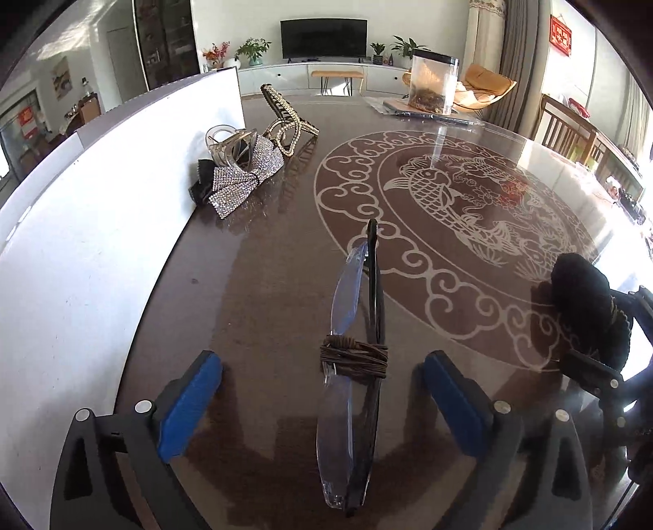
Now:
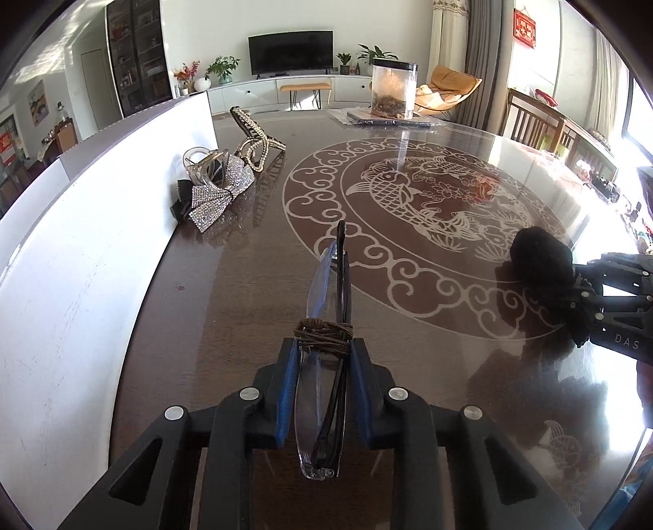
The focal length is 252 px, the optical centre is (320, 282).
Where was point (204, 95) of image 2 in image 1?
[233, 71]
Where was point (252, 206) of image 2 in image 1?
[279, 193]
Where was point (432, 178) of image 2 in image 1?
[473, 181]
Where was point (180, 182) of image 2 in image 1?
[201, 161]
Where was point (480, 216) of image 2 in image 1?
[520, 228]
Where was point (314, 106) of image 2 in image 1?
[346, 94]
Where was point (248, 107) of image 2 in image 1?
[278, 90]
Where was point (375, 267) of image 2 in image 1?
[413, 276]
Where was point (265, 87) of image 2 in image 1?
[296, 72]
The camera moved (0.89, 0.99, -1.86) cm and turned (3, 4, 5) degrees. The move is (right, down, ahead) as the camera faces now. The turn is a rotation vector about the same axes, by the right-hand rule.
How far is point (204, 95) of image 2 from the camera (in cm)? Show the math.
In image 1: (233, 71)
Lens distortion: too large to triangulate
Depth ~ 21.2 cm
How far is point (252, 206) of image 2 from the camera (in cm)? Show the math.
In image 1: (279, 193)
Lens distortion: small
With the camera's turn undone = (279, 193) rotated by (-3, -4, -5) degrees = (254, 211)
Shift in y = 211 - 206 = 5 px, too small to triangulate
Depth ~ 21.4 cm
